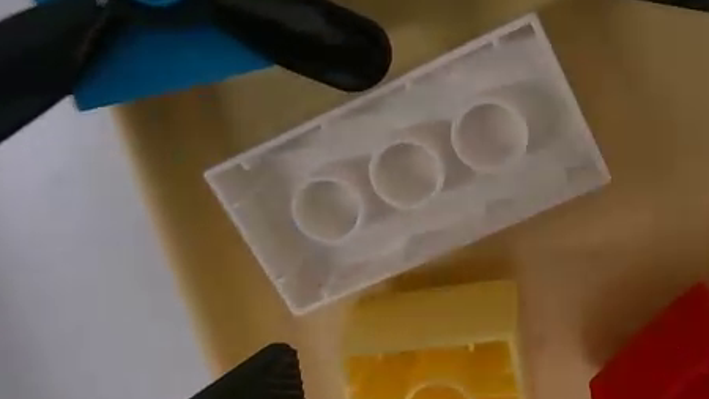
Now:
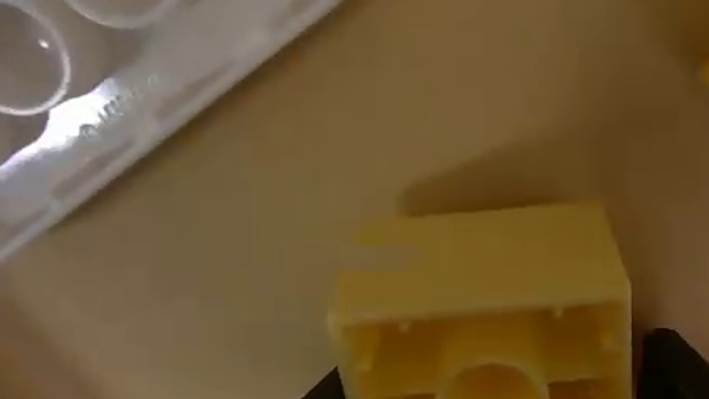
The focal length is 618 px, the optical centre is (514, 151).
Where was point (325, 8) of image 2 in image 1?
[596, 185]
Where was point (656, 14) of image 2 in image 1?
out of view
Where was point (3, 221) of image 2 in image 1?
[354, 265]
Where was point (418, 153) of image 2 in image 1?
[603, 266]
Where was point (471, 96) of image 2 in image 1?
[646, 238]
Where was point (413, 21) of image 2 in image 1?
[625, 188]
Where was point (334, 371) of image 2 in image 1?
on the gripper
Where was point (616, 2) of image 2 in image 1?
out of view
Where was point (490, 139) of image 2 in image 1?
[651, 266]
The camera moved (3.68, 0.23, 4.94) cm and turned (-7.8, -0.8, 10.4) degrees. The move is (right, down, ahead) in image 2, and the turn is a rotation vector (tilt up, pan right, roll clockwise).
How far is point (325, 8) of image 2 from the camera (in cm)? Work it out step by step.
In image 1: (596, 185)
Lens distortion: small
With the camera's turn undone = (596, 185) rotated by (7.8, 0.8, -10.4) degrees = (602, 85)
Disparity in x = 602 − 325 = 277 px
Pixels from centre = 602 − 514 = 88 px
Depth = (focal length × move right − pixels from centre × move ahead) ÷ disparity = (618 × 3.68 − 88 × 4.94) ÷ 277 = (2274.24 − 434.72) ÷ 277 = 1839.52 ÷ 277 = 6.6 cm
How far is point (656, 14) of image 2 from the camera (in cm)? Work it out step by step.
In image 1: out of view, so can't triangulate
Estimated depth ≈ 7.9 cm
